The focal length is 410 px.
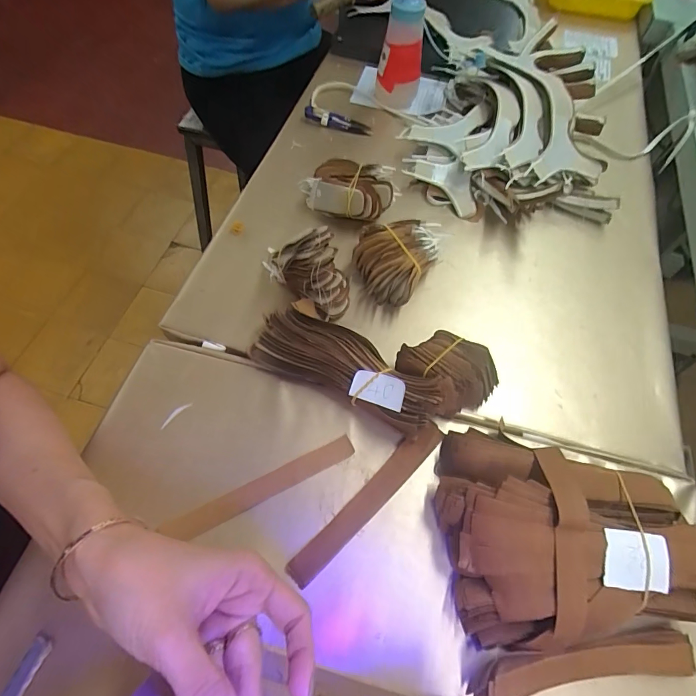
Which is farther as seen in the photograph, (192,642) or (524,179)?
(524,179)

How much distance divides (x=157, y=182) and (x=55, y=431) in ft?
4.18

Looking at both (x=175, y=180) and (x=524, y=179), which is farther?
(x=175, y=180)

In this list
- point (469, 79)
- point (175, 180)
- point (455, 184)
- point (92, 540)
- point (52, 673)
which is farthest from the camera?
point (175, 180)

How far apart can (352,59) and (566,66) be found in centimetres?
30.8

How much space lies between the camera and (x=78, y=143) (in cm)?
143.7

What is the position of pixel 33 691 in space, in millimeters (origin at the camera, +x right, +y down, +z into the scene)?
(-211, 231, 275)

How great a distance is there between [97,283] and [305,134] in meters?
1.02

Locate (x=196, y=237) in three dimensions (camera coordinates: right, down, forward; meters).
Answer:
(-0.476, -0.347, 1.288)

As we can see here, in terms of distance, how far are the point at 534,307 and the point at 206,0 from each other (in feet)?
2.28

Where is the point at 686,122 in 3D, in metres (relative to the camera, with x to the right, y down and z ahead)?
(0.461, -0.307, 0.559)

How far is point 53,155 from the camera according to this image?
57.08 inches

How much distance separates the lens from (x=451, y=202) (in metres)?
0.51

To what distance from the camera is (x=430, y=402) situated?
33.7 centimetres

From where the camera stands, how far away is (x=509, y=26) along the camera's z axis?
2.113 ft

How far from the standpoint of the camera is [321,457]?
1.183 feet

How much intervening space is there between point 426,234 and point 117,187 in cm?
135.5

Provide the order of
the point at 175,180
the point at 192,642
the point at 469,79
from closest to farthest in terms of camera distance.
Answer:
the point at 192,642 < the point at 469,79 < the point at 175,180

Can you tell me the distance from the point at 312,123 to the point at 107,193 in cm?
113.8

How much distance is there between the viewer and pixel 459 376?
1.189 ft

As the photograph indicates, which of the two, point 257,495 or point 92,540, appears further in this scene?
point 257,495

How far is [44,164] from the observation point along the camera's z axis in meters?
1.45

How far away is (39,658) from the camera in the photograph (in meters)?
0.28
